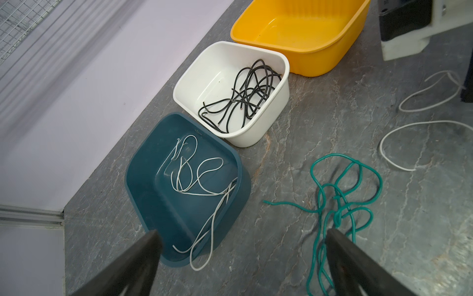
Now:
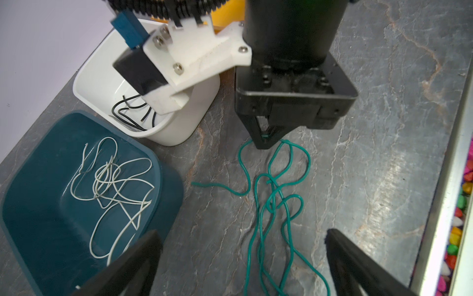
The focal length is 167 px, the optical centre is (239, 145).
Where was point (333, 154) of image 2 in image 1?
[410, 176]
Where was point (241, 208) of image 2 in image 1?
[303, 211]
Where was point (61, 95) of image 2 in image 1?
[156, 98]
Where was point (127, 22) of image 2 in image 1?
moved
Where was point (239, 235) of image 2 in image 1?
[300, 235]
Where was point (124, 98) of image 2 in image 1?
[204, 104]
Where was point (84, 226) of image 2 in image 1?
[171, 200]
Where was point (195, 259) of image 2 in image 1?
[257, 246]
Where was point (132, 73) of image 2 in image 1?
moved
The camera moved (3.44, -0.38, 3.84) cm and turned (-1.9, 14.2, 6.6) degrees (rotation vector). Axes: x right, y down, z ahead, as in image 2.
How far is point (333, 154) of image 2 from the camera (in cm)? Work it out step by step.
Match in image 1: (410, 176)
Lens distortion: small
Corrected for the turn = (410, 176) rotated by (1.9, -14.2, -6.6) degrees = (342, 151)
Disparity in x = 342 − 333 = 9 px, too small to triangulate
Estimated depth ≈ 19.4 cm
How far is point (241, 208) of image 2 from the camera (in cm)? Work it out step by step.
Match in image 1: (303, 211)
Lens distortion: small
Corrected for the turn = (303, 211) rotated by (1.9, -14.2, -6.6) degrees = (265, 196)
Disparity in x = 265 − 241 = 24 px
Pixels from centre = 265 − 239 = 26 px
Depth = (focal length × move right − pixels from centre × move ahead) / disparity = (167 × 3.44 − 26 × 3.84) / 24 = (574.48 − 99.84) / 24 = 474.64 / 24 = 19.8 cm
